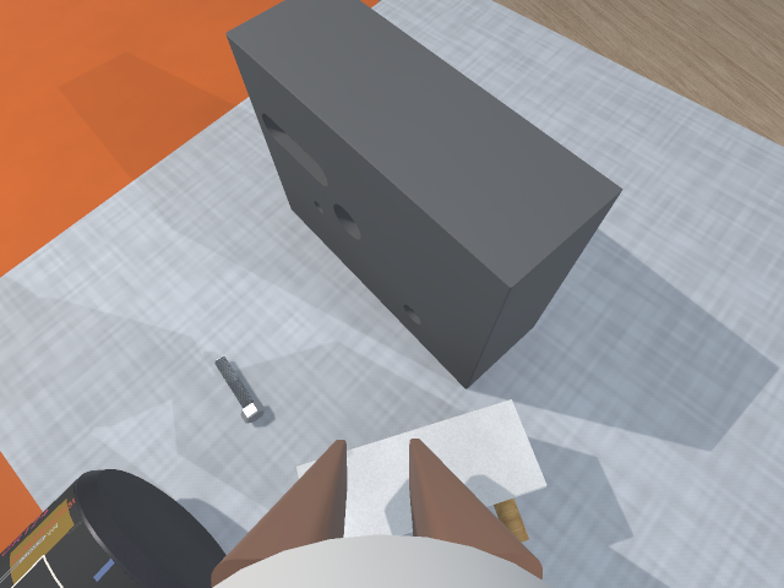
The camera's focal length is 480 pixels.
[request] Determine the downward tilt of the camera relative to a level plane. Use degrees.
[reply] 64
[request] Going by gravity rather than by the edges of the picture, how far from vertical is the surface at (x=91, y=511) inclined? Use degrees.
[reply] 42
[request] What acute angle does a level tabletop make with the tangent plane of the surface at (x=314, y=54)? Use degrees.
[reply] 0
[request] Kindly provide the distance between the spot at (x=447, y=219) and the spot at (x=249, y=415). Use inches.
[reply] 5
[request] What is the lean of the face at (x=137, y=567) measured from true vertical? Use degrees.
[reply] 43
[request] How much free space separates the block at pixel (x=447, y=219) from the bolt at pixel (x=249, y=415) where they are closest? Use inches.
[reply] 3
